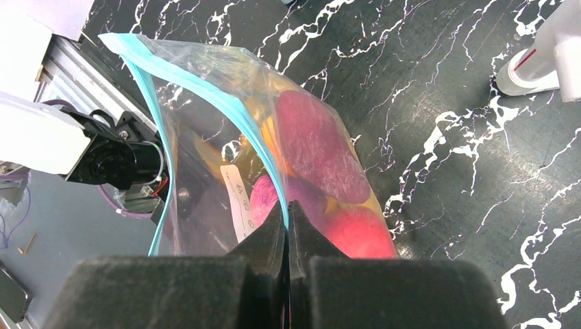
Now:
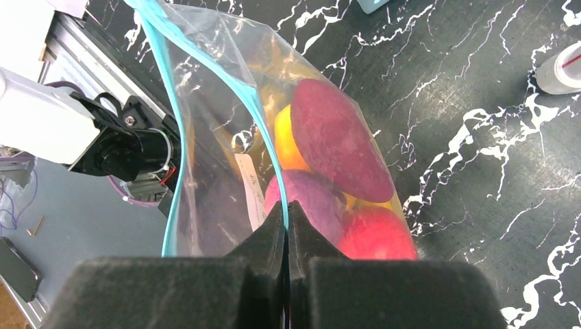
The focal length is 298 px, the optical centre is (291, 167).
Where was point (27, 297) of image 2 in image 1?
[16, 317]
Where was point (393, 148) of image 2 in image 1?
[373, 151]
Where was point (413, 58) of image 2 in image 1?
[387, 68]
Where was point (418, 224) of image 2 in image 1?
[400, 222]
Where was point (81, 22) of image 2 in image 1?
[78, 45]
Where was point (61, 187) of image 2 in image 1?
[54, 203]
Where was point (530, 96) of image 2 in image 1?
[493, 98]
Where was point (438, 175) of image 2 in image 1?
[416, 174]
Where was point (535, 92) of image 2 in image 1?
[497, 94]
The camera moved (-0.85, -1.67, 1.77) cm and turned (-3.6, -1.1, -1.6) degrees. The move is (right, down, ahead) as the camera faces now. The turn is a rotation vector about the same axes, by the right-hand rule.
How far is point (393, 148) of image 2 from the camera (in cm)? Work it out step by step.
Same point in image 1: (373, 151)
Lens distortion: small
With the camera's turn undone = (373, 151) rotated by (3.6, 1.1, 1.6) degrees = (380, 134)
Shift in y = 134 - 148 = -14 px
Pixels from centre = 134 - 167 = -33 px
Depth = (focal length × move down - pixels from centre × move ahead) / shift = (298 × (-1.67) - (-33) × 1.77) / (-14) = (-497.66 - (-58.41)) / (-14) = -439.25 / (-14) = 31.4 cm
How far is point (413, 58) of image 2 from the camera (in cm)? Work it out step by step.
Same point in image 1: (387, 68)
Lens distortion: small
With the camera's turn undone = (387, 68) rotated by (3.6, 1.1, 1.6) degrees = (399, 49)
Shift in x = 399 - 413 = -14 px
Pixels from centre = 399 - 291 = 108 px
Depth = (focal length × move right - pixels from centre × move ahead) / shift = (298 × (-0.85) - 108 × 1.77) / (-14) = (-253.3 - 191.16) / (-14) = -444.46 / (-14) = 31.7 cm
